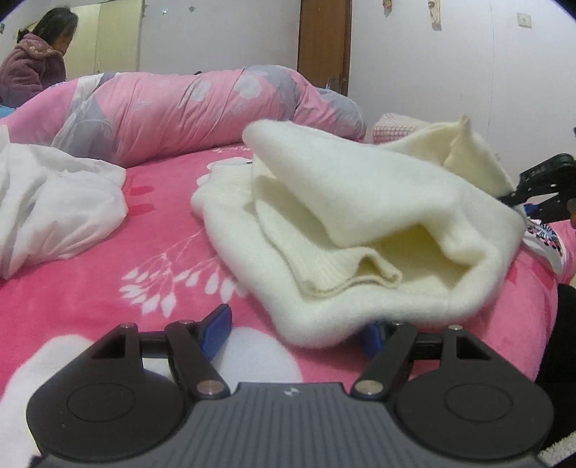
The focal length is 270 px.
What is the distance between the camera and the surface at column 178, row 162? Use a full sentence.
The estimated depth of the surface at column 178, row 162 from the camera is 554 millimetres.
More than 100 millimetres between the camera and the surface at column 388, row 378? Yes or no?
no
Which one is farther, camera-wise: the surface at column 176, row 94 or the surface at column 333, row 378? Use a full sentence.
Given the surface at column 176, row 94 and the surface at column 333, row 378, the farther one from the lens is the surface at column 176, row 94.
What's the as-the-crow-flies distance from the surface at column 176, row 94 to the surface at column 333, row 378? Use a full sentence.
The straight-line distance between the surface at column 176, row 94 and the surface at column 333, row 378 is 697 millimetres.
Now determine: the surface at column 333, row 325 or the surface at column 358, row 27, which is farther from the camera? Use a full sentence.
Of the two, the surface at column 333, row 325 and the surface at column 358, row 27, the farther is the surface at column 358, row 27.
